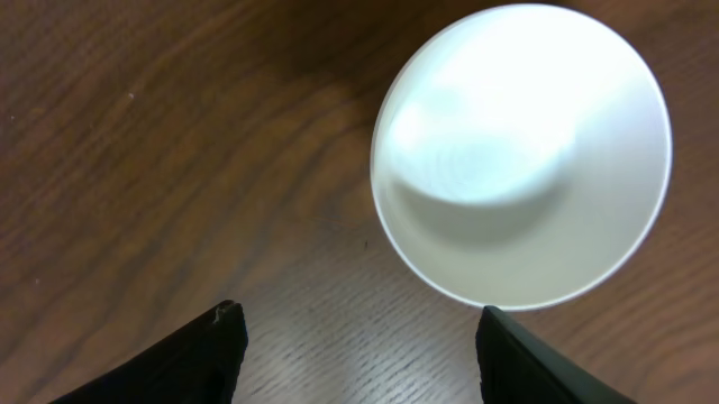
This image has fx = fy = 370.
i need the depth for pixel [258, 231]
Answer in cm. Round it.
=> 19 centimetres
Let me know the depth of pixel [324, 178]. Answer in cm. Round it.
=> 19 centimetres
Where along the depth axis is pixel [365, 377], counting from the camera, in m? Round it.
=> 0.20 metres
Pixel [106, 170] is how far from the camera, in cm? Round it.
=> 18 centimetres
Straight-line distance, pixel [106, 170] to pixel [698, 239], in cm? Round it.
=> 32 centimetres
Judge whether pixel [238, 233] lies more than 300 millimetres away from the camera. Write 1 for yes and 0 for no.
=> 0
